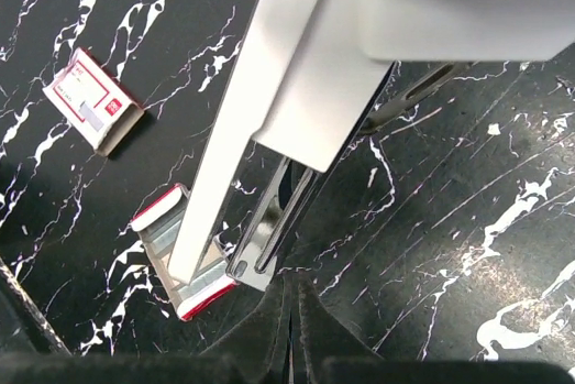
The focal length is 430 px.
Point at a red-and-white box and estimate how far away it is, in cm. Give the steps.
Pixel: (84, 94)
Edge pixels: (71, 123), (113, 81)
Apparent size = √((113 - 71)² + (123 - 81)²) = 59 px
Actual size ≈ 3.9 cm
Depth = focal length × actual size / apparent size = 430 × 3.9 / 59 = 28.4 cm
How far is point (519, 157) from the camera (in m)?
0.211
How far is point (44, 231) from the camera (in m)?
0.284
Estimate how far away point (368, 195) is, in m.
0.229
